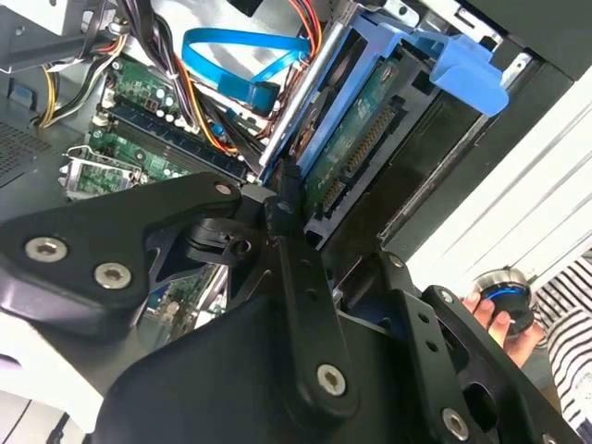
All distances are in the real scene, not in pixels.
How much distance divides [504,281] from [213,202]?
16.91 inches

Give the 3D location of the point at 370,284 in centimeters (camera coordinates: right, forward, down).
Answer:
(2.5, 12.0, 2.1)

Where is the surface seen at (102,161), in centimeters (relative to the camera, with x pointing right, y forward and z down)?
(-18.7, 35.6, -5.7)

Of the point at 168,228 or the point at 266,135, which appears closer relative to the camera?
the point at 168,228

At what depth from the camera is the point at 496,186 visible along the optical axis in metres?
0.383

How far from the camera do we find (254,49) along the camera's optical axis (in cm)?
32.2

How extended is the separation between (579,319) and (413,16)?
0.531 meters

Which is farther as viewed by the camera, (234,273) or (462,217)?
(462,217)

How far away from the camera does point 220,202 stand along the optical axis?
103 mm

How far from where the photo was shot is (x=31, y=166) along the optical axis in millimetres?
299

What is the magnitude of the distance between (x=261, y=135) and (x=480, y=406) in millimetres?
243

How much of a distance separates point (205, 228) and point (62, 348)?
0.045 meters

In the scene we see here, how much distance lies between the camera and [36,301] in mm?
60

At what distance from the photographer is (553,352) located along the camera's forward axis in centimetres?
52.5

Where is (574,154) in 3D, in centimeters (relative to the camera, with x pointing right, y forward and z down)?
(27.8, 35.9, -6.5)

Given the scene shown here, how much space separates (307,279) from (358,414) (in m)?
0.030

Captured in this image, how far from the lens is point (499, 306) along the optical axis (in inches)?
16.41

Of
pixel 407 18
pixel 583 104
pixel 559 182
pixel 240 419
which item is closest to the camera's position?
pixel 240 419

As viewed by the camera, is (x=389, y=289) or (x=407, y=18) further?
(x=407, y=18)

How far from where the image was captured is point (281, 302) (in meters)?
0.077

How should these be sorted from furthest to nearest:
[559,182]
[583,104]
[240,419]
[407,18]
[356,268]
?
[559,182] → [583,104] → [407,18] → [356,268] → [240,419]

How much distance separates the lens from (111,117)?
33.3 cm

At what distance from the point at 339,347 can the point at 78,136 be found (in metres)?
0.379
